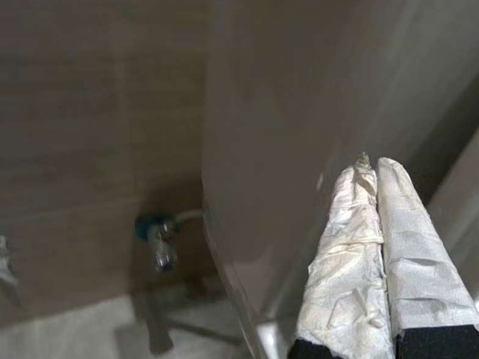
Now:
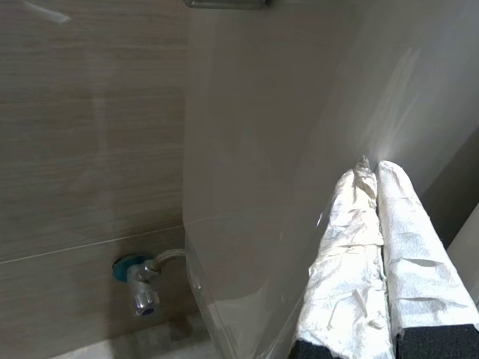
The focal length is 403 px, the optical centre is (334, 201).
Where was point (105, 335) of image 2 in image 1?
[127, 290]
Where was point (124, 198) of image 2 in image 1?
[145, 159]
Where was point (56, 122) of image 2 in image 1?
[83, 84]
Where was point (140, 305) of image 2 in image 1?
[160, 262]
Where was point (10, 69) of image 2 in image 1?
[43, 32]
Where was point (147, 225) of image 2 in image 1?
[167, 186]
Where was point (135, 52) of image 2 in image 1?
[157, 18]
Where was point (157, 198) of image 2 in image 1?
[175, 161]
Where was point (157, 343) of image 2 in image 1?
[174, 300]
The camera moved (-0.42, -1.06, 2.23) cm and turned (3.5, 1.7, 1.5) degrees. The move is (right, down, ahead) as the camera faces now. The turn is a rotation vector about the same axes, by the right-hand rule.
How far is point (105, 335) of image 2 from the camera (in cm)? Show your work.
Same point in image 1: (127, 290)
Lens distortion: small
With the camera's turn undone = (127, 290) rotated by (-3.5, -1.7, -1.5) degrees = (111, 324)
Shift in y = 324 - 335 = -11 px
Pixels from centre = 324 - 201 = 123 px
Depth = (focal length × move down - pixels from centre × move ahead) / shift = (403 × (-1.06) - 123 × 2.23) / (-11) = (-427.18 - 274.29) / (-11) = -701.47 / (-11) = 63.8 cm
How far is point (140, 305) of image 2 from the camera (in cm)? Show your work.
Same point in image 1: (160, 262)
Lens distortion: small
With the camera's turn undone = (160, 262) rotated by (-3.5, -1.7, -1.5) degrees = (146, 293)
Shift in y = 293 - 305 = -12 px
Pixels from centre = 293 - 201 = 92 px
Depth = (focal length × move down - pixels from centre × move ahead) / shift = (403 × (-1.06) - 92 × 2.23) / (-12) = (-427.18 - 205.16) / (-12) = -632.34 / (-12) = 52.7 cm
